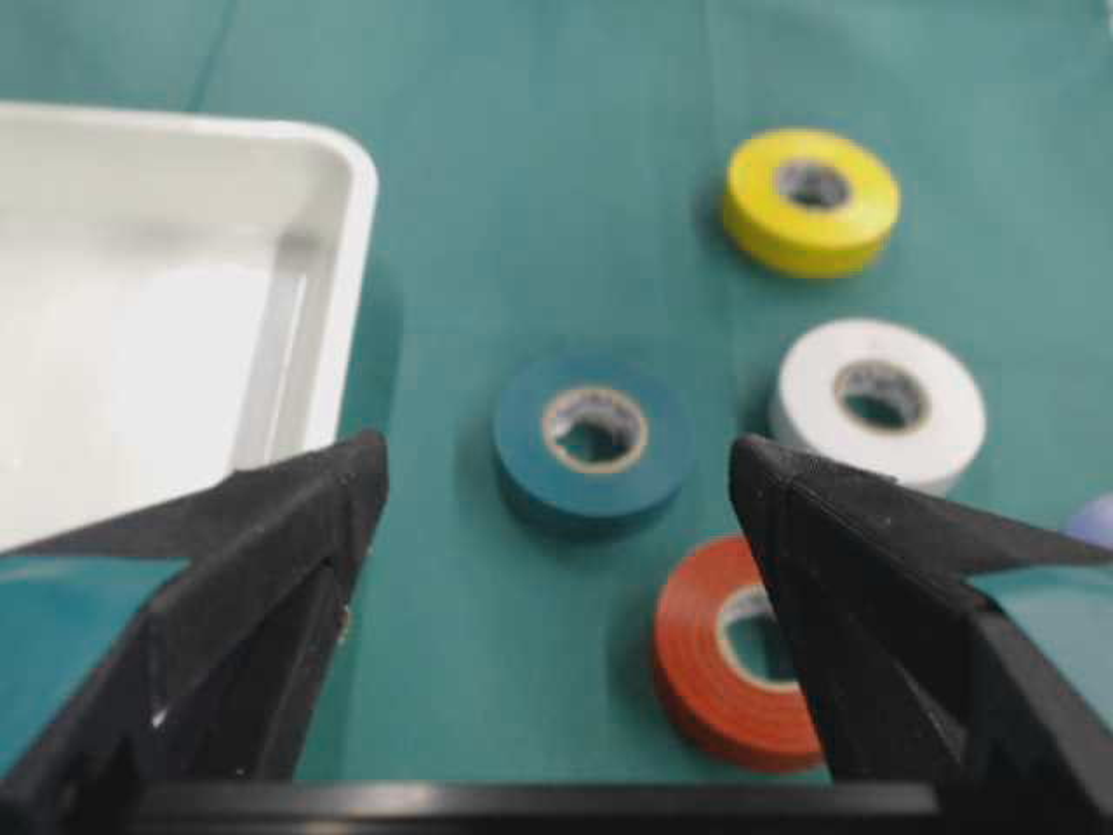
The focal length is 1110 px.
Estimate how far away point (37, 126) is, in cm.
42.2
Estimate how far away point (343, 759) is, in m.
0.32
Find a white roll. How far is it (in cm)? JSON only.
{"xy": [872, 395], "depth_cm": 42.3}
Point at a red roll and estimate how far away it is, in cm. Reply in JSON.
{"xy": [748, 721], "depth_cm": 31.9}
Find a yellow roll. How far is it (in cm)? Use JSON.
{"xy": [809, 200], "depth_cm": 48.3}
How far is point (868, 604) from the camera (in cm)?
11.5
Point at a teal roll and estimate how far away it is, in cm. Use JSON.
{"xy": [593, 442], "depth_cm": 39.9}
